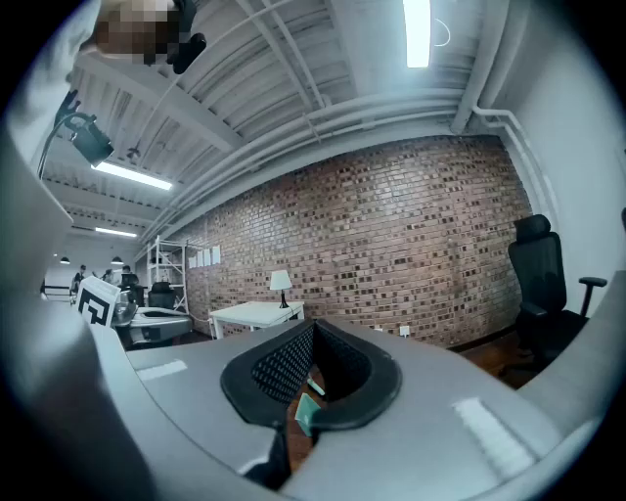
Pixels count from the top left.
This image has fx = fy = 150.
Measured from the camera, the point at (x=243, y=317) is 44.7 in away.
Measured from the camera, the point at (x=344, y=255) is 57.9 in away.
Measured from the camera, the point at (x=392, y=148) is 54.7 in away.
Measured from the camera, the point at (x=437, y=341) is 41.2 in away.
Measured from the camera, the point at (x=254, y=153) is 71.7 in away.
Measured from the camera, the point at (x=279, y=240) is 69.3 in away.
